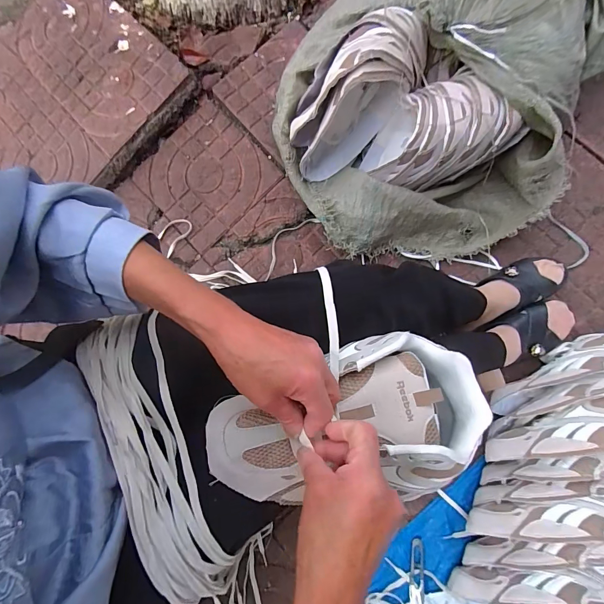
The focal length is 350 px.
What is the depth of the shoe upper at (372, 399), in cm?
30.7
